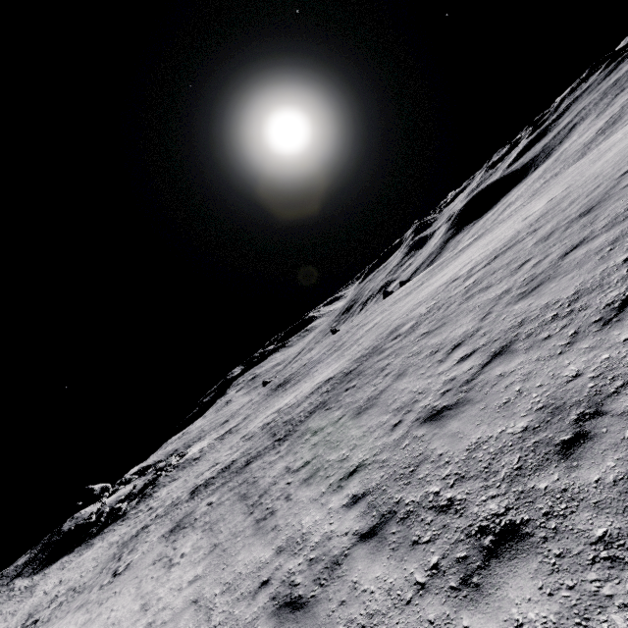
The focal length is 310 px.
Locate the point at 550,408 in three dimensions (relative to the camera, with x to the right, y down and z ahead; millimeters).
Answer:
(3178, 1270, 4211)

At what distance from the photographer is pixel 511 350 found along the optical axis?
6164mm

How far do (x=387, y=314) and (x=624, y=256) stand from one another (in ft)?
66.2

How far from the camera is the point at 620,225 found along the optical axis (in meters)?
7.02

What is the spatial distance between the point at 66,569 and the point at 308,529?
116 feet

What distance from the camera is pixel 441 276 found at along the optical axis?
2186 centimetres

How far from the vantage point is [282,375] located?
52.0 m

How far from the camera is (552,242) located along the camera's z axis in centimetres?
958

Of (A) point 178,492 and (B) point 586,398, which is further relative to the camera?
(A) point 178,492

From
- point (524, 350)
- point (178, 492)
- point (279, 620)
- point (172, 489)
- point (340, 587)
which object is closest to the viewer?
point (340, 587)

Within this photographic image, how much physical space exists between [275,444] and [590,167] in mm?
20231

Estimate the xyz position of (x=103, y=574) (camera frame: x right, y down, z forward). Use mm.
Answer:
(-11626, 14390, 17344)

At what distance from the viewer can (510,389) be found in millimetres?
5199

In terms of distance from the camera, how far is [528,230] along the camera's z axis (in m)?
13.5

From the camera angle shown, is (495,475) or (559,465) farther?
(495,475)

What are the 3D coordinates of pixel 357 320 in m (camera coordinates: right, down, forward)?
(5.66, 0.83, 40.72)

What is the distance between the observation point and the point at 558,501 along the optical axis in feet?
10.4

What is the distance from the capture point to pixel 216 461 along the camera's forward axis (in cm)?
2530

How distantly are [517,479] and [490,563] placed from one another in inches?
39.7

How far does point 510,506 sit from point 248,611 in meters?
4.96

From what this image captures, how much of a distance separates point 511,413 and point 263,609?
5.18m

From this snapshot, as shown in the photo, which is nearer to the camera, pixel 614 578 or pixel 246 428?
pixel 614 578

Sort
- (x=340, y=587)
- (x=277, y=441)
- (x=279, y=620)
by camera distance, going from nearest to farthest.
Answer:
(x=340, y=587)
(x=279, y=620)
(x=277, y=441)
